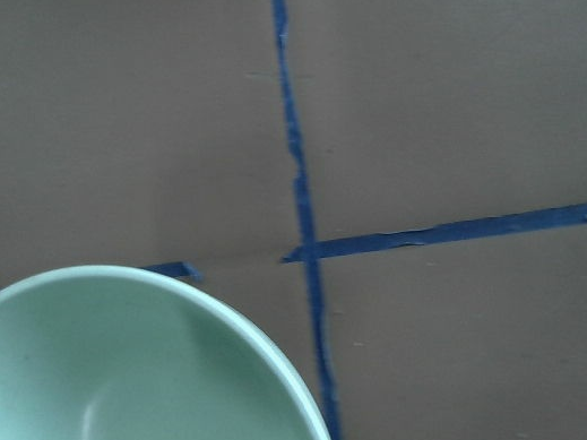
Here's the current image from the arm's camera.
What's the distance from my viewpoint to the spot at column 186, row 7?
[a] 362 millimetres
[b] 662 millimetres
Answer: [a]
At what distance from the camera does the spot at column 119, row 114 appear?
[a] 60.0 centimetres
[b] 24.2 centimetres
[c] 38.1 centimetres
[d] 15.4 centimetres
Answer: [c]
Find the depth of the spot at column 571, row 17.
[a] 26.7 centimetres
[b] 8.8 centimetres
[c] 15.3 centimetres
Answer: [a]
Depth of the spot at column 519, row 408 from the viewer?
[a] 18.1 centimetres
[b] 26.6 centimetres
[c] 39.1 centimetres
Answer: [b]
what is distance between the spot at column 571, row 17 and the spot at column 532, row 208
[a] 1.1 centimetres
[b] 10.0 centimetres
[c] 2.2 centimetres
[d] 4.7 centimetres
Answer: [b]
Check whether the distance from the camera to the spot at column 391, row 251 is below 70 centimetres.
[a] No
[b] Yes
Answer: [b]
